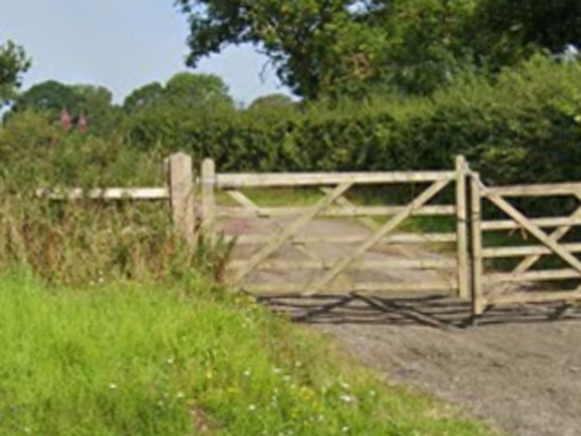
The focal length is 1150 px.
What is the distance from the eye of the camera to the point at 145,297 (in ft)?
29.4

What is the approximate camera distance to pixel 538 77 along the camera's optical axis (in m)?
17.1

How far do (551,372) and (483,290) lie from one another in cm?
208

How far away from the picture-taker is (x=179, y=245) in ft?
33.9

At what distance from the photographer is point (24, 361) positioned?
731 cm

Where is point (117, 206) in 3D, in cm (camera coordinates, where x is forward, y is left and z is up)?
(1041, 154, 11)

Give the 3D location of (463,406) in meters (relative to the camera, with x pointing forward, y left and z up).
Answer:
(8.24, -1.24, -1.34)

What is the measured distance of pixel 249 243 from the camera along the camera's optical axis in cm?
1330

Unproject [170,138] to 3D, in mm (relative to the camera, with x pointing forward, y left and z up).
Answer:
(33123, 3395, 2292)

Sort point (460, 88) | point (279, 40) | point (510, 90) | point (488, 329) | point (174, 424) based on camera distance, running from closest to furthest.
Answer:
point (174, 424) < point (488, 329) < point (510, 90) < point (460, 88) < point (279, 40)

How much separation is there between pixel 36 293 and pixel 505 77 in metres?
12.3

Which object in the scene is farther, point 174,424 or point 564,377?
point 564,377

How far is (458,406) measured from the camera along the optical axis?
8.22 metres

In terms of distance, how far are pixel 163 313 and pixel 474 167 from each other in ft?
36.2

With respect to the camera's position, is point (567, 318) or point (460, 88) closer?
point (567, 318)

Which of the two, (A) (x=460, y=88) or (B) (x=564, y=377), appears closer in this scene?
(B) (x=564, y=377)

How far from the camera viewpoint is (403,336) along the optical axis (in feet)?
34.8

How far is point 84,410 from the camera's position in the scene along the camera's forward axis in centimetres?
676

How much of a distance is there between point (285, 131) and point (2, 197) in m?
20.7

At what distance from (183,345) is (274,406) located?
1.02 meters

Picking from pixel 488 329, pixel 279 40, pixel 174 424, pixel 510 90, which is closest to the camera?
pixel 174 424

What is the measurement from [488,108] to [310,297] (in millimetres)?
7347

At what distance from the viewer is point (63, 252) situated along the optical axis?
31.9 feet
